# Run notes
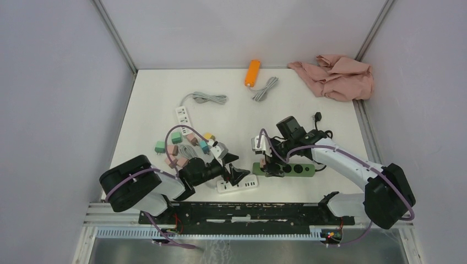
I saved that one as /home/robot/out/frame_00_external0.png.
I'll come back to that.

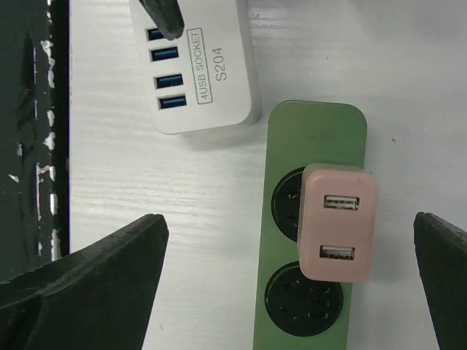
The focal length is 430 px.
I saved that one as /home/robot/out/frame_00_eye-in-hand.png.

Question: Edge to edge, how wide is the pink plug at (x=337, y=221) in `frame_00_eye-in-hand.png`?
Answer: approximately 0.027 m

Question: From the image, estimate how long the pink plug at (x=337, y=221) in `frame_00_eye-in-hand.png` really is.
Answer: approximately 0.042 m

